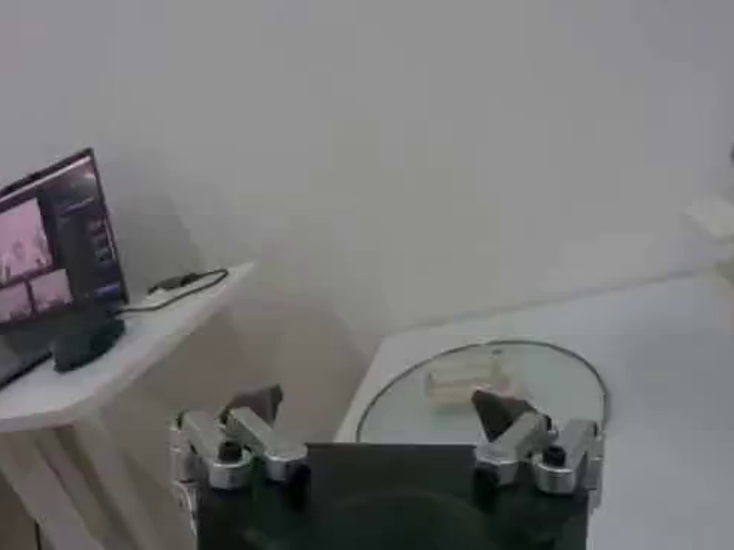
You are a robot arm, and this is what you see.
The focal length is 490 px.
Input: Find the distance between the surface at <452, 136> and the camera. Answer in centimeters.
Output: The camera is 70.6 cm from the surface at <452, 136>.
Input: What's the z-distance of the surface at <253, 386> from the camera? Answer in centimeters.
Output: 100.1 cm or so.
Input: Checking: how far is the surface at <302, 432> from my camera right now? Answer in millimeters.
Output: Close to 1010 mm.
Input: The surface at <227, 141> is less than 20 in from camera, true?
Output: nope
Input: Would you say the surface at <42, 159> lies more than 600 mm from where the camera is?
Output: yep
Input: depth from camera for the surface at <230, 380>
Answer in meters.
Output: I'd say 1.011 m.
